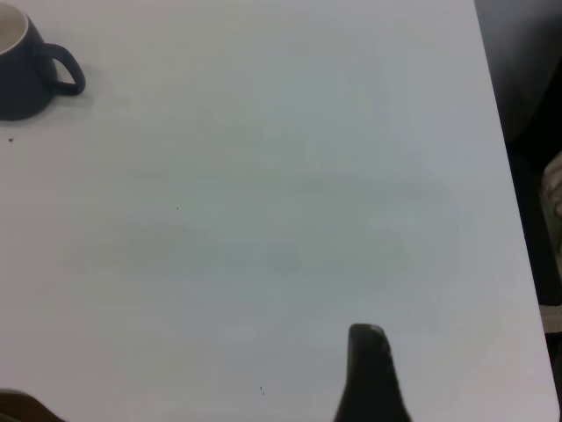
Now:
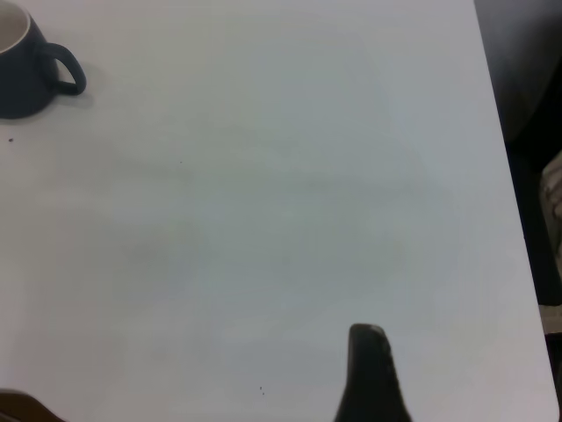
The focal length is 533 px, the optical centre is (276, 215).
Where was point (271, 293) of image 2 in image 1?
[270, 292]
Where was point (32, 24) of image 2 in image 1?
[31, 25]
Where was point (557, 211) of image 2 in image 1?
[558, 210]
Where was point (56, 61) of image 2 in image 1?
[55, 61]
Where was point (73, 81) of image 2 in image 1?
[72, 81]
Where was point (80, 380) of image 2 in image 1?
[79, 380]
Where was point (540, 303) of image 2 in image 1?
[540, 303]
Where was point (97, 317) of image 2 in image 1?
[96, 317]
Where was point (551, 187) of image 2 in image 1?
[553, 186]
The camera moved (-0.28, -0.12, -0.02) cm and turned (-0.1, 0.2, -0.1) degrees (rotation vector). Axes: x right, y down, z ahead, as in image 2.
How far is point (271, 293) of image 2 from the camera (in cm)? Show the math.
Same point in image 1: (270, 292)
Lens distortion: small
Corrected for the turn = (270, 292) rotated by (0.1, -0.2, 0.1) degrees = (268, 291)
Parallax in x = 268 - 271 = -3 px, too small to triangulate
Estimated depth: about 48.6 cm
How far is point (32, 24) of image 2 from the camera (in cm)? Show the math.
Same point in image 1: (31, 25)
Lens distortion: small
Corrected for the turn = (31, 25) rotated by (0.1, -0.2, 0.1) degrees = (29, 23)
Parallax in x = 29 - 32 = -3 px, too small to triangulate
Estimated depth: about 50.2 cm
